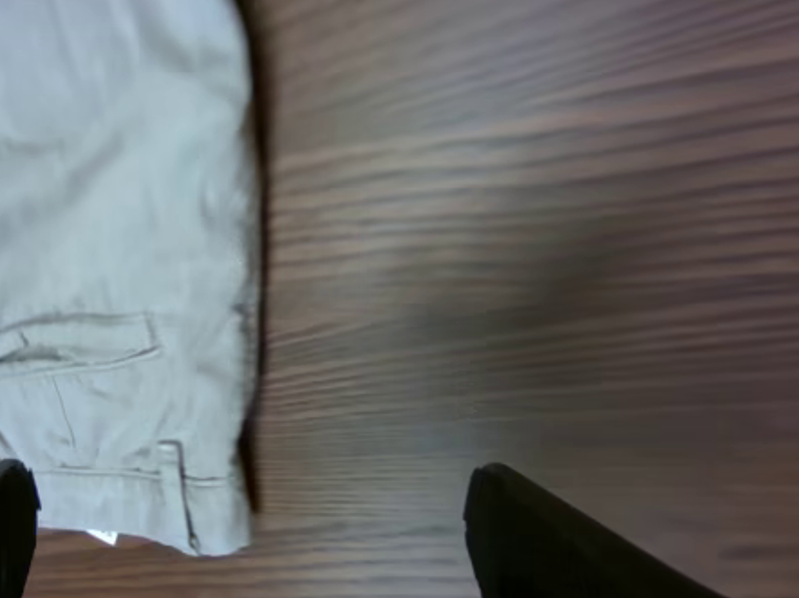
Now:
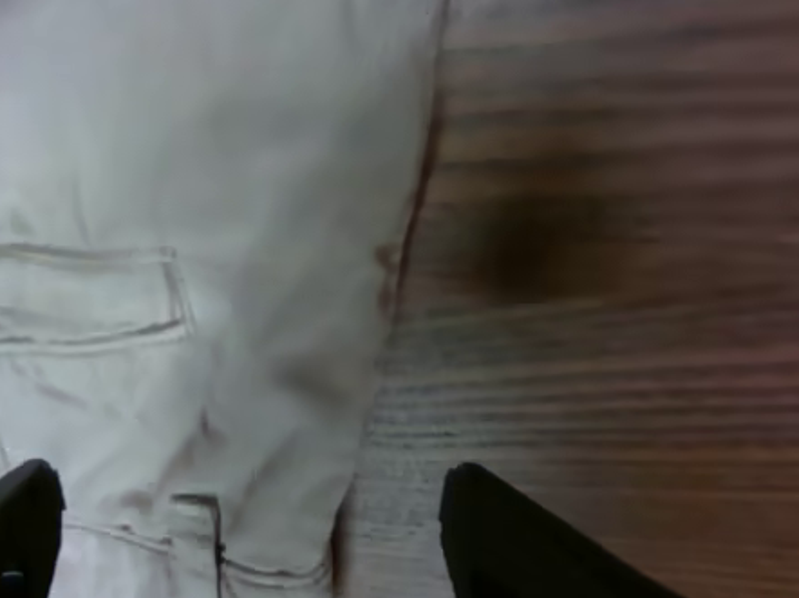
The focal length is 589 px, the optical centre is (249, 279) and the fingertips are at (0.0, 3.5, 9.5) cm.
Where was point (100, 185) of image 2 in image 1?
[117, 280]
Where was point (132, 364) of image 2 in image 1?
[134, 372]
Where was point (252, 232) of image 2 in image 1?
[183, 300]
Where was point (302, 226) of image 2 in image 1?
[201, 297]
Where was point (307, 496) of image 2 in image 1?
[221, 433]
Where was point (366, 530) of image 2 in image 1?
[268, 462]
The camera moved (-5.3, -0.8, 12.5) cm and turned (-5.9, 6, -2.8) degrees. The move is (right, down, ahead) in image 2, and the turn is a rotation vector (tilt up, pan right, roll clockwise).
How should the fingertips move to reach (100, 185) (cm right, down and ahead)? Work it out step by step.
Same point in image 1: (117, 280)
Lens distortion: small
Without the rotation = (117, 280) rotated by (5.9, -6, 2.8) degrees = (51, 210)
Disparity in x = 51 - 100 = -49 px
Pixels from centre = 51 - 249 = -198 px
Depth = (focal length * move right - pixels from centre * move ahead) / disparity = (589 * (-5.3) - (-198) * 12.5) / (-49) = (-3121.7 - (-2475)) / (-49) = -646.7 / (-49) = 13.2 cm
Right of the camera = (x - centre x) * depth / focal length = (100 - 249) * 13.2 / 589 = -3.3 cm
Down from the camera = (y - centre y) * depth / focal length = (185 - 279) * 13.2 / 589 = -2.1 cm
Offset = (right, down, depth) - fingertips = (-3.3, -2.1, 13.2) - (0.0, 3.5, 9.5) = (-3.3, -5.6, 3.7) cm
Between the fingers? no
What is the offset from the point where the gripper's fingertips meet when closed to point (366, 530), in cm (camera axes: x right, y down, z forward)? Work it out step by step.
Same point in image 1: (268, 462)
Lens distortion: small
Without the rotation = (268, 462) rotated by (5.9, -6, 2.8) degrees = (199, 397)
Disparity in x = 199 - 366 = -167 px
Pixels from centre = 199 - 249 = -50 px
Depth = (focal length * move right - pixels from centre * move ahead) / disparity = (589 * (-5.3) - (-50) * 12.5) / (-167) = (-3121.7 - (-625)) / (-167) = -2496.7 / (-167) = 15.0 cm
Right of the camera = (x - centre x) * depth / focal length = (366 - 249) * 15.0 / 589 = 3.0 cm
Down from the camera = (y - centre y) * depth / focal length = (530 - 279) * 15.0 / 589 = 6.4 cm
Offset = (right, down, depth) - fingertips = (3.0, 6.4, 15.0) - (0.0, 3.5, 9.5) = (3.0, 2.9, 5.5) cm
Between the fingers? no
